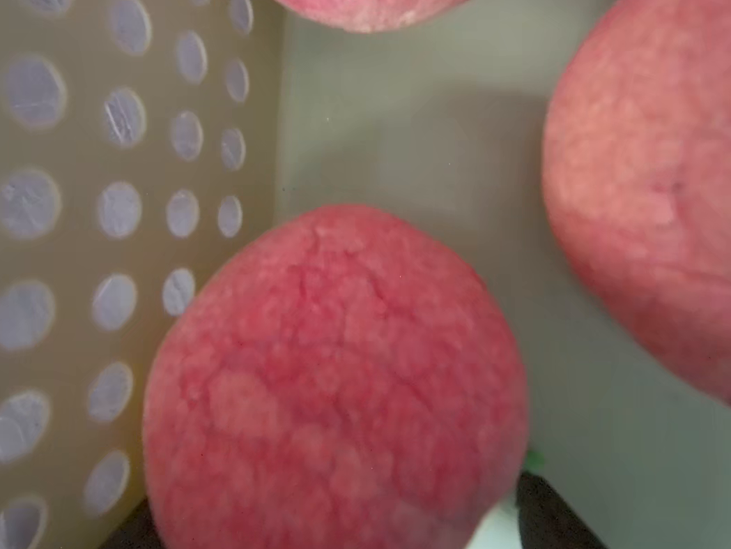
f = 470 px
<question>how much sideways and how much vertical for the gripper to target the pale green perforated plastic basket seen at (x=60, y=175)
Answer in inches. Number only. Count right and down as positive.</question>
<answer>-1.8, -2.5</answer>
<question>How far past the fingertips, in the pointing direction, is the pale green perforated plastic basket seen at (x=60, y=175), in inches? Number only.</question>
<answer>0.2</answer>
